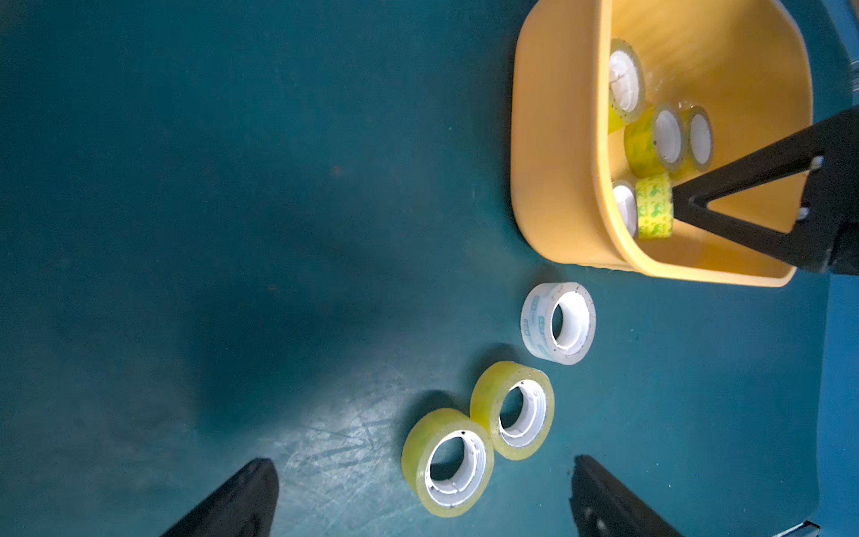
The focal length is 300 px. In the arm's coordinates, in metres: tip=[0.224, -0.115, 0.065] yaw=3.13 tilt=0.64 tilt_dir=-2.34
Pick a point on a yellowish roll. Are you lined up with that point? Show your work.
Yellowish roll: at (517, 441)
Where the gripper would land if it went straight down: (373, 399)
Error right in the picture ≈ 0.076 m
Error up in the picture ≈ -0.030 m
Picture right, in the arm's axes = (cos(yaw), sin(yaw)) = (cos(3.13), sin(3.13)) = (-1.000, 0.012)
Picture up, in the arm's axes = (-sin(yaw), cos(yaw)) = (-0.012, -1.000)
Move = error right × picture right + error up × picture up = 0.076 × (-1.000, 0.012) + (-0.030) × (-0.012, -1.000) = (-0.076, 0.031) m
New position = tip + move = (0.224, -0.115) + (-0.076, 0.031) = (0.148, -0.084) m
Distance to move = √((-0.076)² + 0.031²) = 0.082 m
Lined up (within 0.02 m)? 0.082 ≥ 0.02, so no
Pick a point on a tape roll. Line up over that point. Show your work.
Tape roll: at (568, 297)
Where the gripper would land if it went straight down: (373, 399)
Error right in the picture ≈ 0.118 m
Error up in the picture ≈ 0.042 m
Picture right, in the arm's axes = (cos(yaw), sin(yaw)) = (cos(3.13), sin(3.13)) = (-1.000, 0.012)
Picture up, in the arm's axes = (-sin(yaw), cos(yaw)) = (-0.012, -1.000)
Move = error right × picture right + error up × picture up = 0.118 × (-1.000, 0.012) + 0.042 × (-0.012, -1.000) = (-0.119, -0.041) m
New position = tip + move = (0.224, -0.115) + (-0.119, -0.041) = (0.105, -0.156) m
Distance to move = √((-0.119)² + (-0.041)²) = 0.126 m
Lined up before the move (within 0.02 m)? 0.126 ≥ 0.02, so no
